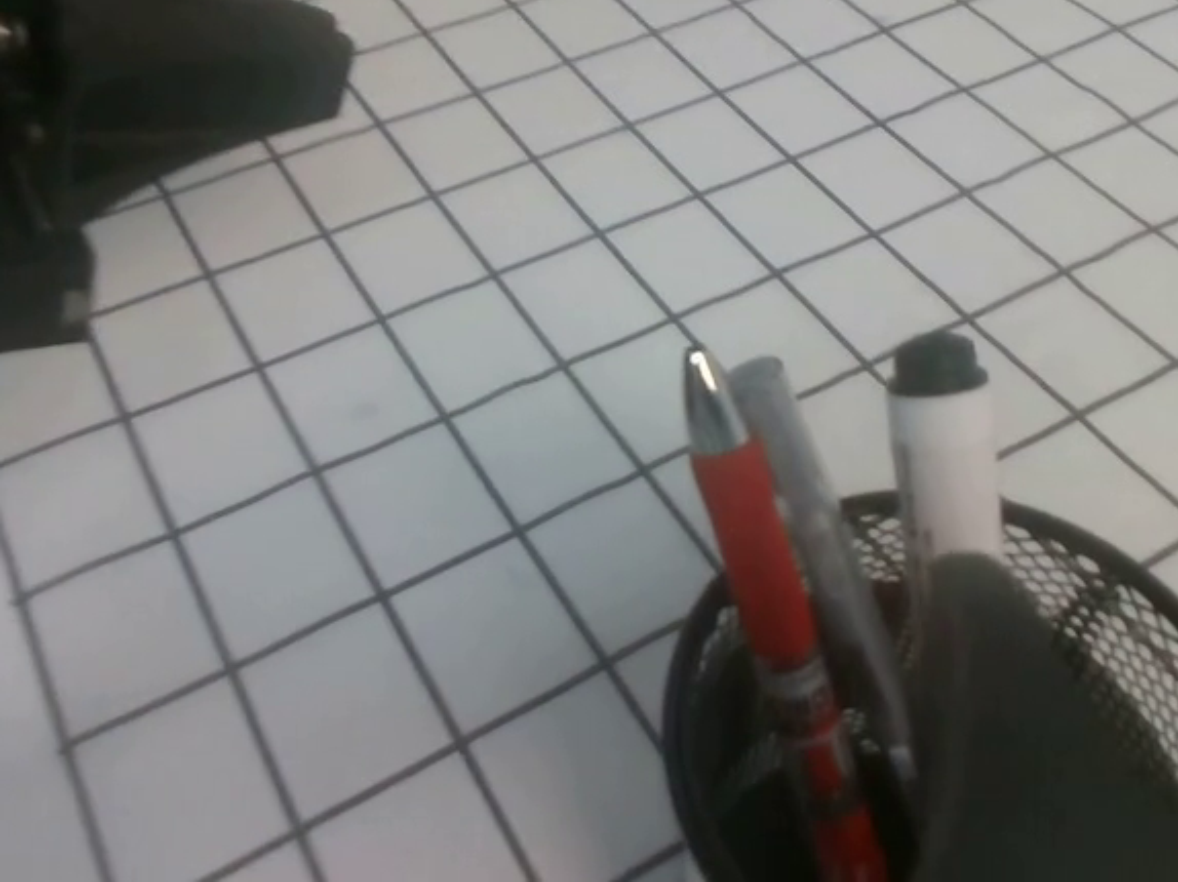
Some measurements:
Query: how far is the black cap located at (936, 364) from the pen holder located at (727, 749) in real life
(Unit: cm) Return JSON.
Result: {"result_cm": 10.1}
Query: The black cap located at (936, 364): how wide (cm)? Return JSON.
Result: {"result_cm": 1.3}
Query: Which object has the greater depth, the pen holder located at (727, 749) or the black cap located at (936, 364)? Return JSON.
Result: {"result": "pen holder"}
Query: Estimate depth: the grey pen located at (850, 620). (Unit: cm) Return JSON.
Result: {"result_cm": 22.0}
